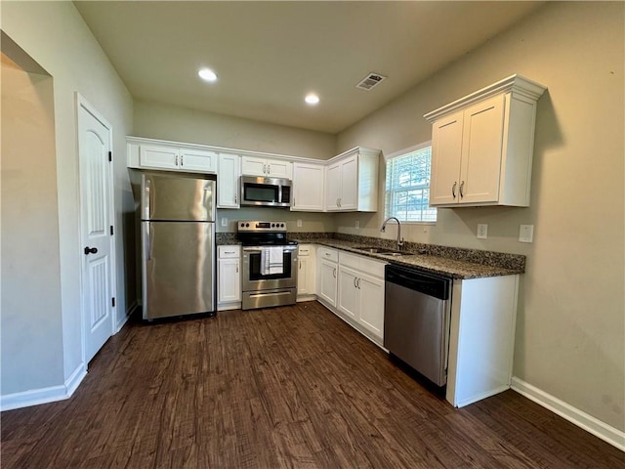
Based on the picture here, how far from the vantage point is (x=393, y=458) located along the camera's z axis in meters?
1.40

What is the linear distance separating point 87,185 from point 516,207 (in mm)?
3443

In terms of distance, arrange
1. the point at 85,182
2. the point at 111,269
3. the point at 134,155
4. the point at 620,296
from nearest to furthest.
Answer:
1. the point at 620,296
2. the point at 85,182
3. the point at 111,269
4. the point at 134,155

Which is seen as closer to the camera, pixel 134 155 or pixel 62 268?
pixel 62 268

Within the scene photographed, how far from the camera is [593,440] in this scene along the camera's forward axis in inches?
60.7

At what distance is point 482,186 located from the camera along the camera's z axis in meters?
1.95

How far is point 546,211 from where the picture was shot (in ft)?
6.02

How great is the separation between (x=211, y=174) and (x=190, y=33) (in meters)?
1.84

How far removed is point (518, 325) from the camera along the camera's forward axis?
2.00 m

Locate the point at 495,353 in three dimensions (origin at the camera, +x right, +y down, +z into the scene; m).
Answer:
(1.36, 0.88, 1.94)

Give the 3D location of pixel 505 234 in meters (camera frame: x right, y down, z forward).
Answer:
(1.53, 0.00, 2.07)

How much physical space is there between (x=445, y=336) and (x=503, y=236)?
94cm

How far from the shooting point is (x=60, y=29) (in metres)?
1.78

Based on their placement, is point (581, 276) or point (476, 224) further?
point (476, 224)

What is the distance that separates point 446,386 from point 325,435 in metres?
0.96

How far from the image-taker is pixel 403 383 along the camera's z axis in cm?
204

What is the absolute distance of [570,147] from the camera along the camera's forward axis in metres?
1.72

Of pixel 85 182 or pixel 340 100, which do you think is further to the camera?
pixel 340 100

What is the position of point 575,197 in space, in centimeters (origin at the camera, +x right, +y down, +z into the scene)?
(171, -24, 169)

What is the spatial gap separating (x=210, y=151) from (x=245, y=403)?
3.06 m

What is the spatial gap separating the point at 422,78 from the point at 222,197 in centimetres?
286

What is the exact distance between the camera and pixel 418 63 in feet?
8.31

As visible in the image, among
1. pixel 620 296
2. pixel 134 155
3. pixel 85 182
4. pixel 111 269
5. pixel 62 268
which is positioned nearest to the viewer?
pixel 620 296
